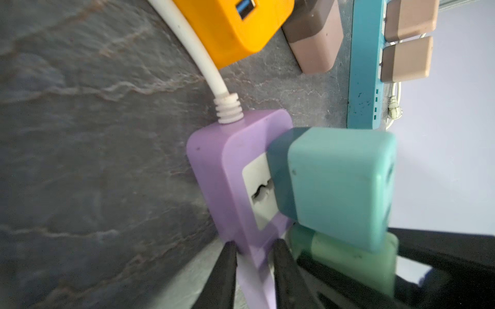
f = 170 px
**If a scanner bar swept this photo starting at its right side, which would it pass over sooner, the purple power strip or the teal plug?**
the teal plug

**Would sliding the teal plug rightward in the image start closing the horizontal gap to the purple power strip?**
no

